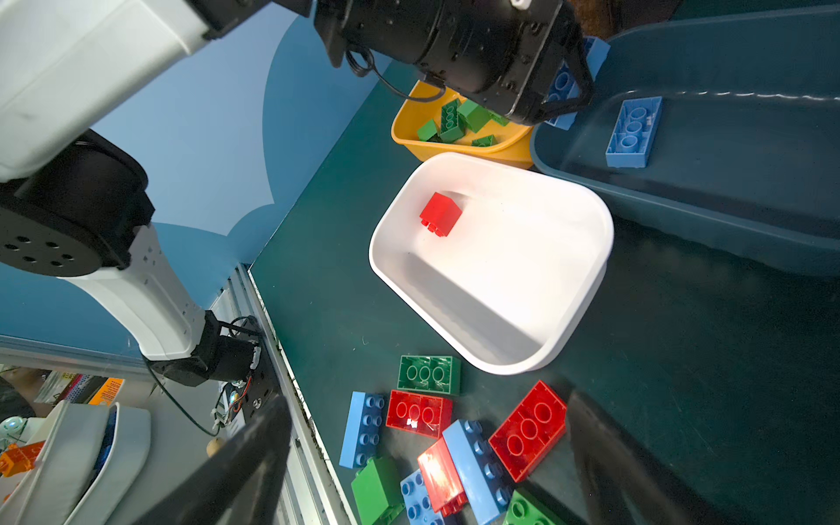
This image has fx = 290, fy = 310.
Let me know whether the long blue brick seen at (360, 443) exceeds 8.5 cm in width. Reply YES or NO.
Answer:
NO
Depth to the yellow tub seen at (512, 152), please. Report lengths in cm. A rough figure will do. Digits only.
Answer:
33
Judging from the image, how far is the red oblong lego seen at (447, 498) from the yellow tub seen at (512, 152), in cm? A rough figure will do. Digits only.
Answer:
31
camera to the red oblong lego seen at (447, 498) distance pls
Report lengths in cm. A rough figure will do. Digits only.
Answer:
23
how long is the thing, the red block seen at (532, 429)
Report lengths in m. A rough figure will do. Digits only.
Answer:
0.06
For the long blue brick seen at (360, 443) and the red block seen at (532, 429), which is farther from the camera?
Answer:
long blue brick
